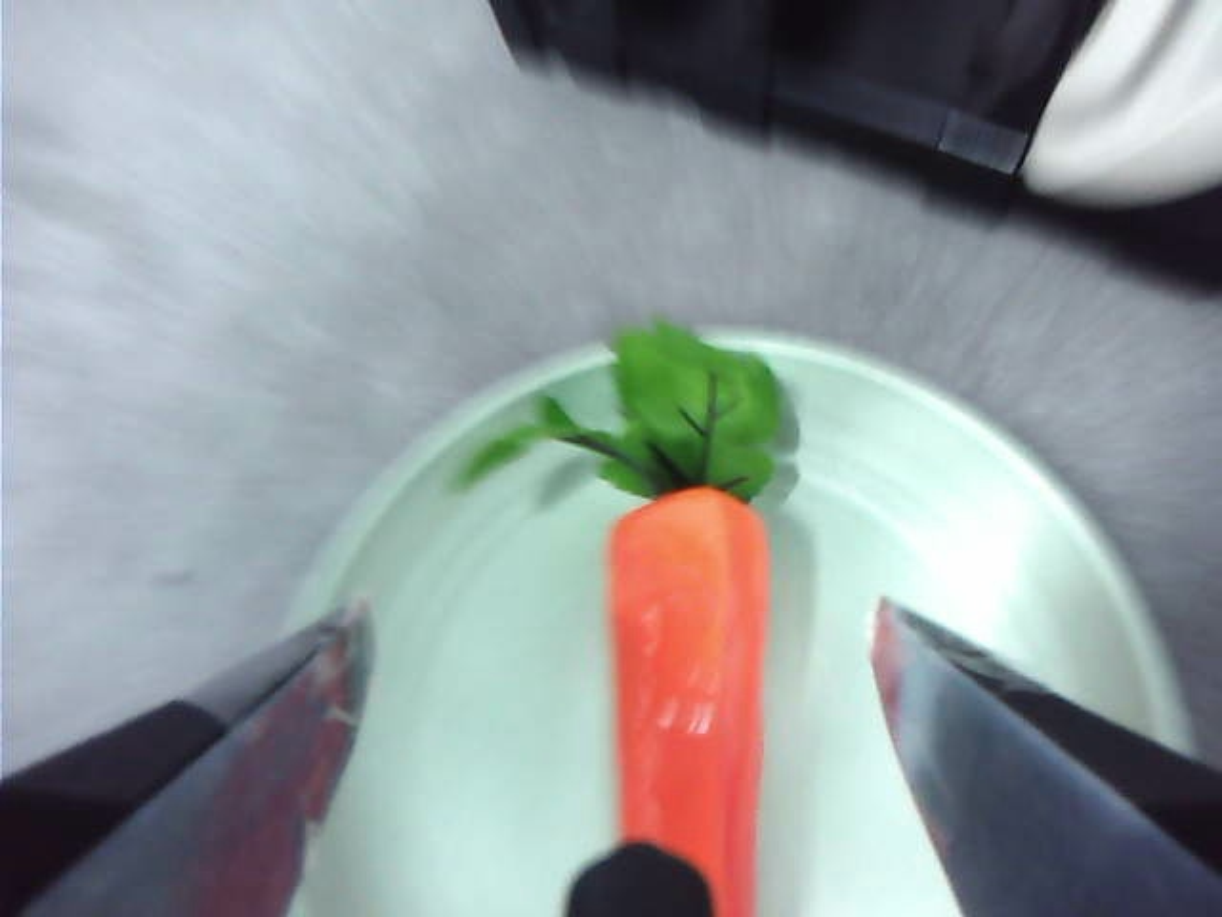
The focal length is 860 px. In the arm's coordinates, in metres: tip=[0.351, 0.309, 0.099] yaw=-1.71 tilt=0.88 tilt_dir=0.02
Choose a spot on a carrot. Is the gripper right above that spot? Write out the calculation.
Carrot: pixel (697, 402)
Going straight down, the gripper lands at: (667, 694)
Gap right in the image ≈ 0.009 m
Gap up in the image ≈ 0.064 m
Image right, in the arm's axes = (cos(yaw), sin(yaw)) = (cos(-1.71), sin(-1.71)) = (-0.139, -0.990)
Image up, in the arm's axes = (-sin(yaw), cos(yaw)) = (0.990, -0.139)
Move = gap right · image right + gap up · image up = 0.009 · (-0.139, -0.990) + 0.064 · (0.990, -0.139) = (0.062, -0.018) m
Target = tip + move = (0.351, 0.309) + (0.062, -0.018) = (0.413, 0.291) m
Distance to move = √(0.062² + (-0.018)²) = 0.065 m
Lined up (within 0.02 m)? 0.065 ≥ 0.02, so no
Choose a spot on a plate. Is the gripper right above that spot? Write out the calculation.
Plate: pixel (472, 807)
Going straight down, the gripper lands at: (667, 694)
Gap right in the image ≈ -0.054 m
Gap up in the image ≈ -0.017 m
Image right, in the arm's axes = (cos(yaw), sin(yaw)) = (cos(-1.71), sin(-1.71)) = (-0.139, -0.990)
Image up, in the arm's axes = (-sin(yaw), cos(yaw)) = (0.990, -0.139)
Move = gap right · image right + gap up · image up = -0.054 · (-0.139, -0.990) + (-0.017) · (0.990, -0.139) = (-0.009, 0.056) m
Target = tip + move = (0.351, 0.309) + (-0.009, 0.056) = (0.342, 0.365) m
Distance to move = √((-0.009)² + 0.056²) = 0.057 m
Lined up (within 0.02 m)? 0.057 ≥ 0.02, so no
